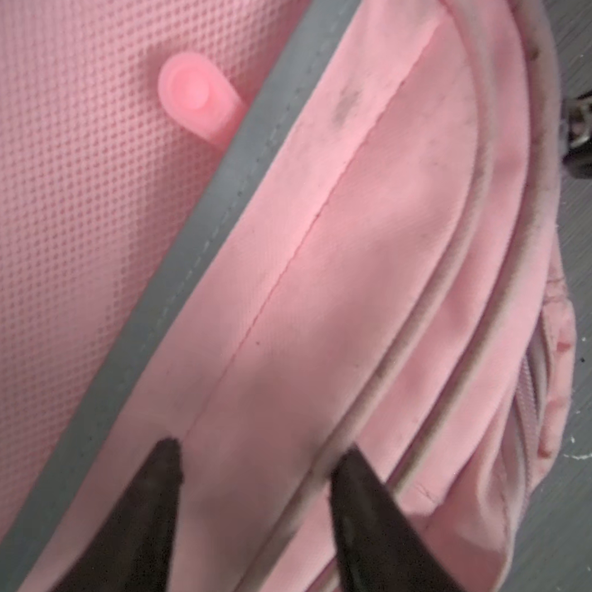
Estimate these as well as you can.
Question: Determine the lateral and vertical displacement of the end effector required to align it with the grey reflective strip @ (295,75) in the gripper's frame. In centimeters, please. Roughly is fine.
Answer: 1cm to the right / 8cm up

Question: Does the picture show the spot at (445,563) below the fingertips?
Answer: Yes

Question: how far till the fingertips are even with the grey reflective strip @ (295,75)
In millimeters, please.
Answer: Approx. 25mm

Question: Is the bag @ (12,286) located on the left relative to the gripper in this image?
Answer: Yes

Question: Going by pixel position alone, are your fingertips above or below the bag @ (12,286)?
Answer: Below

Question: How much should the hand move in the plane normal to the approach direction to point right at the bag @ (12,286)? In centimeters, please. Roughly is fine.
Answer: 5cm to the left / 4cm up

